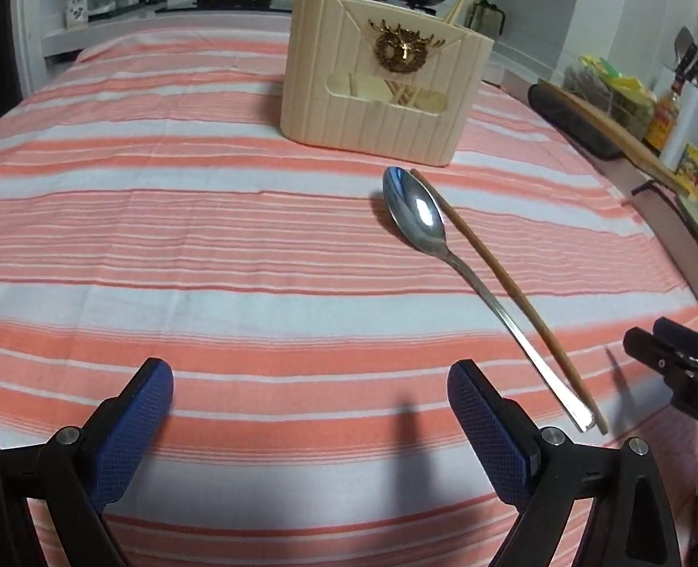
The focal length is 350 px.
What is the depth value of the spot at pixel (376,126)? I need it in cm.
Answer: The depth is 25.6 cm.
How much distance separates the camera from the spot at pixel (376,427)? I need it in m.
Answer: Close to 0.131 m.
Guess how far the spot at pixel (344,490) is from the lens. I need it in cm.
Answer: I'd estimate 11.1 cm.
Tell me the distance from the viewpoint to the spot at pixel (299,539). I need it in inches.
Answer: I'd estimate 3.8 in.
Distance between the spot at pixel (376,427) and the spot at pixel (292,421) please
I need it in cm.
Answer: Best guess: 3.3 cm.
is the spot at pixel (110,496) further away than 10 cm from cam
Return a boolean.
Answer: False
